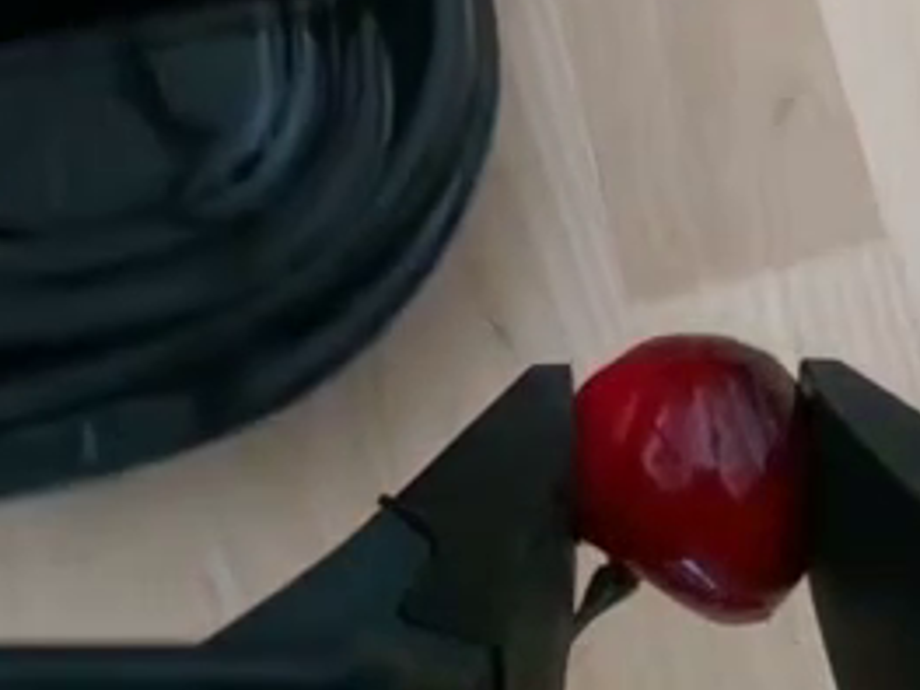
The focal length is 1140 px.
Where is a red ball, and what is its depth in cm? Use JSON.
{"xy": [690, 418], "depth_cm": 9.6}
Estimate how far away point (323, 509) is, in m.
0.197
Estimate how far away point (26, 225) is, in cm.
20.6
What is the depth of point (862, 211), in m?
0.207
